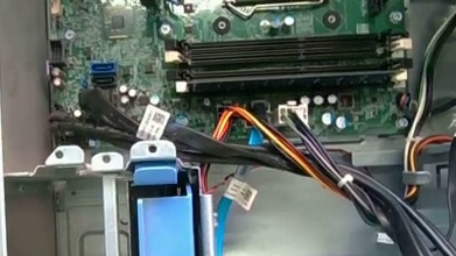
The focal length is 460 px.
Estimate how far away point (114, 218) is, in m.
0.181
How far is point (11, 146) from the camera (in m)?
0.232
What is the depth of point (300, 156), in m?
0.260
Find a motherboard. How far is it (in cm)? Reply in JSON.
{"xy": [195, 7], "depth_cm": 31.6}
